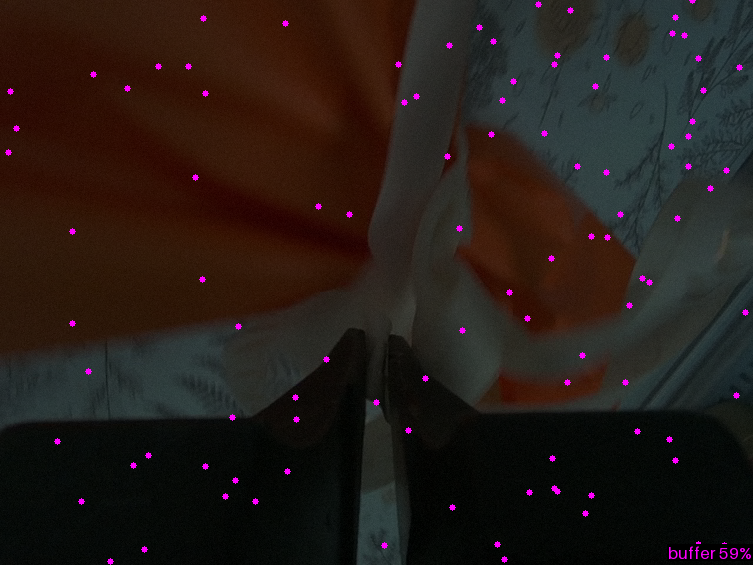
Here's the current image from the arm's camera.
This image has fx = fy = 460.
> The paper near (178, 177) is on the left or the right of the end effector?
left
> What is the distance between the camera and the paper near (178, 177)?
0.142 m
